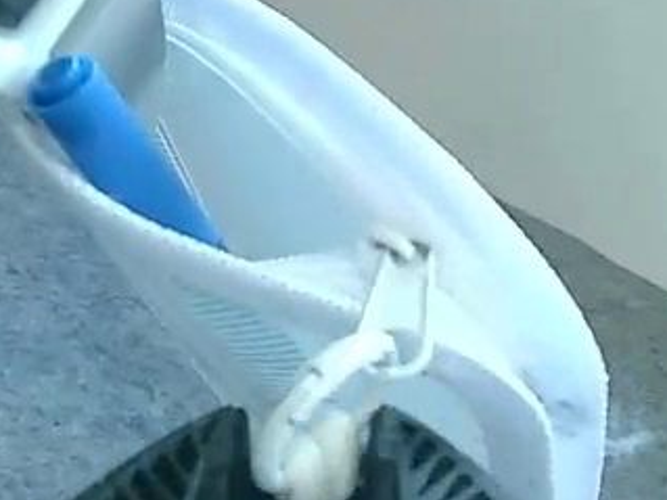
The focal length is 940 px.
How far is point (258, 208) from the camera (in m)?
0.169
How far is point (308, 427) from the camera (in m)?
0.119
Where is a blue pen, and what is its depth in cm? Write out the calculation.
Pixel: (118, 147)
Opposite edges: (94, 187), (154, 141)
Size in pixels = √((154 − 94)² + (187 − 141)²) = 76 px
Physical size ≈ 1.2 cm
Distance = focal length × physical size / size in pixels = 940 × 1.2 / 76 = 14.8 cm
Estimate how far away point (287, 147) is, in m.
0.157
